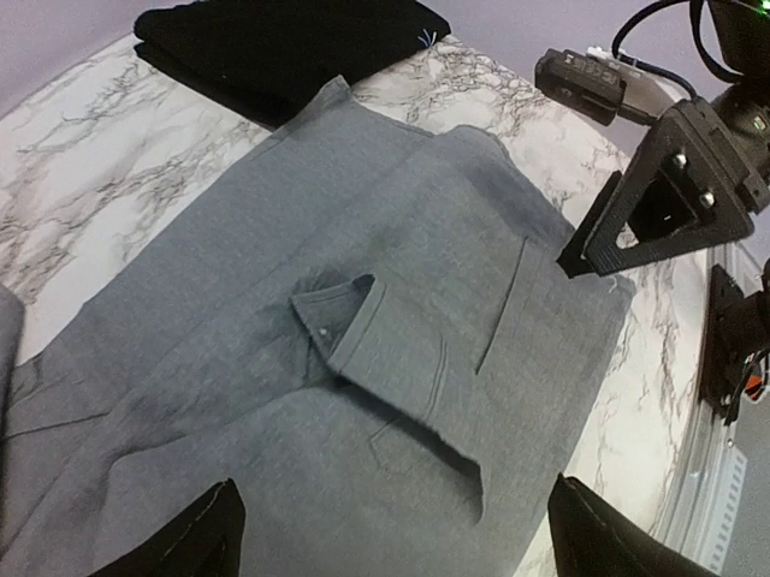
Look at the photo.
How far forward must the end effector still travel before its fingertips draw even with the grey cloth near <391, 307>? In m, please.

about 0.157 meters

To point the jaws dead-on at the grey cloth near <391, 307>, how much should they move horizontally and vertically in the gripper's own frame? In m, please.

left by 0.002 meters, then down by 0.020 meters

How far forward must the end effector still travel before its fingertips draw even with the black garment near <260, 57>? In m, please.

about 0.306 meters

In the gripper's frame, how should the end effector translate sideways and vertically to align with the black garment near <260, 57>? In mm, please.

left by 120 millimeters, then up by 154 millimeters

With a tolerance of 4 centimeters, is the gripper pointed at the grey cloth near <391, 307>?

yes

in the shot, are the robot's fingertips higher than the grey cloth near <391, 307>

no

